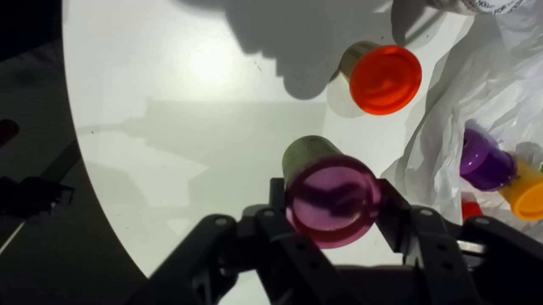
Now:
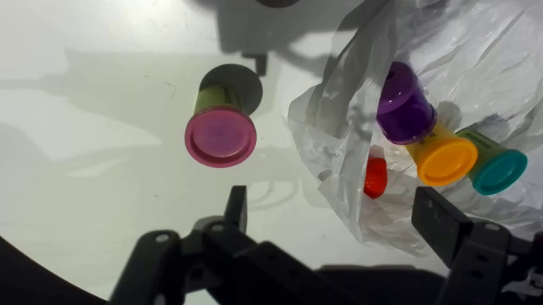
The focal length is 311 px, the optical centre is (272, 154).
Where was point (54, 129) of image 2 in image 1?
hidden
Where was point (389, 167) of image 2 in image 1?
[483, 205]
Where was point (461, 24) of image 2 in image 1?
[516, 86]
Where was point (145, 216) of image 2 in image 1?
hidden
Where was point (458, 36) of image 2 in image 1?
[516, 95]
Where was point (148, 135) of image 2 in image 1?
hidden
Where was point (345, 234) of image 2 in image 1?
hidden
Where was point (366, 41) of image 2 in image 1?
[436, 124]
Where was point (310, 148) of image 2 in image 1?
hidden
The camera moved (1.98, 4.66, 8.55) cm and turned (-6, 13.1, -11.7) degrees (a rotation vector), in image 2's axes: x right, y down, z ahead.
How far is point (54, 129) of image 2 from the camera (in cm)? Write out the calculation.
Same point in image 1: hidden, so can't triangulate
Estimated depth ≈ 25.4 cm
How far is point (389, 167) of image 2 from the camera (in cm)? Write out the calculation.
Same point in image 1: (483, 205)
Lens distortion: small
Without the rotation = (483, 205) rotated by (6, -13.1, 11.7) degrees = (380, 198)
Parallax in y = 198 - 167 = 31 px
Pixels from centre = 198 - 154 = 44 px
Depth = (focal length * move down - pixels from centre * move ahead) / parallax = (311 * 4.66 - 44 * 8.55) / 31 = (1449.26 - 376.2) / 31 = 1073.06 / 31 = 34.6 cm
